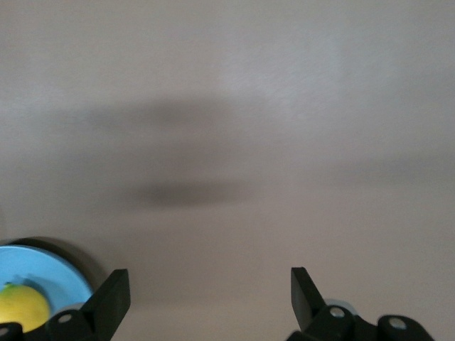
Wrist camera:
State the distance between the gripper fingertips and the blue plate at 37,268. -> approx. 13.8 inches
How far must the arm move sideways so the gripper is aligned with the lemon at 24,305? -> left: 10.1 inches
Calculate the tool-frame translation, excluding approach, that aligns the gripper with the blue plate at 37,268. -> left: 10.2 inches; down: 4.0 inches
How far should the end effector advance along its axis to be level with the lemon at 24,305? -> approx. 7.1 inches
